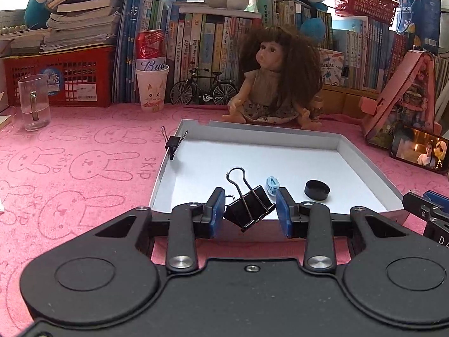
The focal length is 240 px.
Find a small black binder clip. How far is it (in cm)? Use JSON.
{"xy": [173, 144], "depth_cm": 29.9}
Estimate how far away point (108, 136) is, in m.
0.364
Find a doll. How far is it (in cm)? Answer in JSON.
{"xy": [276, 82], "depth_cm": 50.8}
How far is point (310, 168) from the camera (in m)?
0.364
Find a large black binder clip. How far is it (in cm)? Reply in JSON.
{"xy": [249, 206], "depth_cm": 15.1}
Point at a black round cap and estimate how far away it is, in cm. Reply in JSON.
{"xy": [317, 190], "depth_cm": 29.3}
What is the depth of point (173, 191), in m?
0.259
